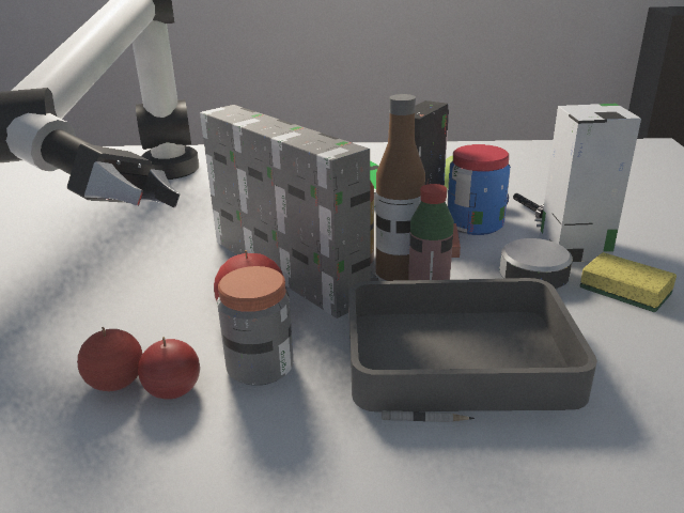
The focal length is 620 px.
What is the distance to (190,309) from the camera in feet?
2.50

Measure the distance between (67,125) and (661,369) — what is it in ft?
2.32

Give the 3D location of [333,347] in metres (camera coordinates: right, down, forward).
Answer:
(-0.009, 0.101, 0.688)

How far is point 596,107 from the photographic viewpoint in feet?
2.64

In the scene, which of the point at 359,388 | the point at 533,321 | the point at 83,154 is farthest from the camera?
the point at 533,321

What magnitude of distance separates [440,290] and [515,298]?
8.7cm

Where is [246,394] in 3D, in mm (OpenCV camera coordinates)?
(-96, 139, 621)

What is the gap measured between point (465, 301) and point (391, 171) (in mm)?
176

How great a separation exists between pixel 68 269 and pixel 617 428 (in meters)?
0.70

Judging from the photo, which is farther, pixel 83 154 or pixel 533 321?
pixel 533 321

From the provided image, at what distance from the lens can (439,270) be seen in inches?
29.78

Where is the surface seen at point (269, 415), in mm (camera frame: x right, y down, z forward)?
(-69, 152, 595)

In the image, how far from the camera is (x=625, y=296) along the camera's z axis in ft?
2.47

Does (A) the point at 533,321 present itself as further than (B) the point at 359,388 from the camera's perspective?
Yes

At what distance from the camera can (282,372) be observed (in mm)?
633

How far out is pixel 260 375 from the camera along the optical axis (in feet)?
2.04

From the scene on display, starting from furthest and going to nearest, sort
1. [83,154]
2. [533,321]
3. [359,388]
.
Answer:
[533,321] → [83,154] → [359,388]

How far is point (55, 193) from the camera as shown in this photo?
1110 mm

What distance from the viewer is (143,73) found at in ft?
3.53

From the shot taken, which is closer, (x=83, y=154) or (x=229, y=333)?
(x=229, y=333)

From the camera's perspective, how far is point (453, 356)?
0.67 meters

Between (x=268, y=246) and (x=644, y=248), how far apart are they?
0.51 meters

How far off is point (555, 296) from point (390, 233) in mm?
206
